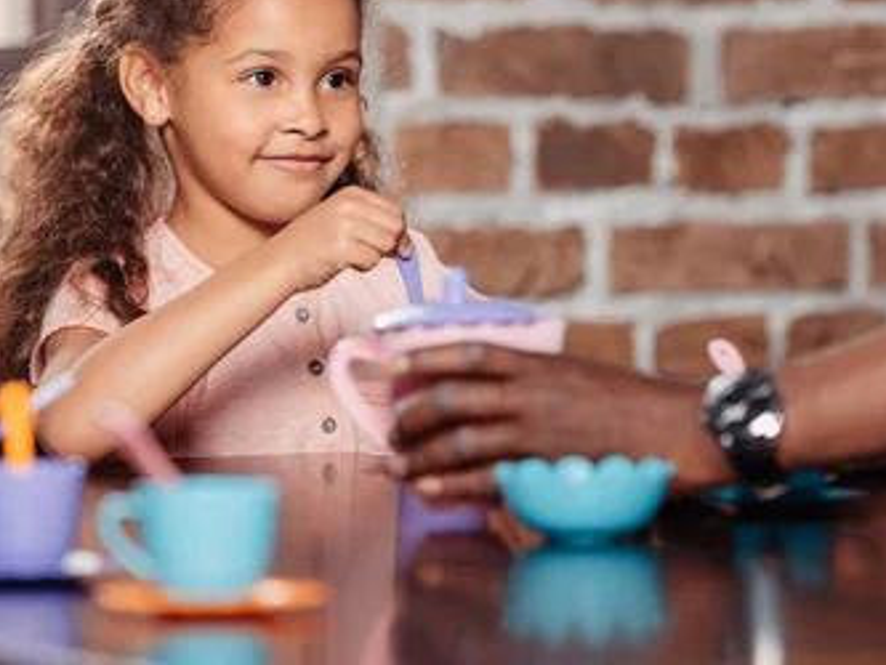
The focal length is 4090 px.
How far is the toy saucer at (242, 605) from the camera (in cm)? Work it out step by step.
Edges: (94, 599), (328, 596)
Actual span ≈ 13.9 cm
Span in pixels = √((328 - 94)² + (599 - 596)²) = 234 px
Distance from the camera = focal length × actual span / span in pixels = 4090 × 13.9 / 234 = 243.0 cm
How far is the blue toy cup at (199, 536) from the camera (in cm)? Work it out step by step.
Edges: (96, 529), (278, 529)
Actual span ≈ 10.6 cm
Span in pixels = 278 - 96 = 182 px
Distance from the camera = focal length × actual span / span in pixels = 4090 × 10.6 / 182 = 238.2 cm
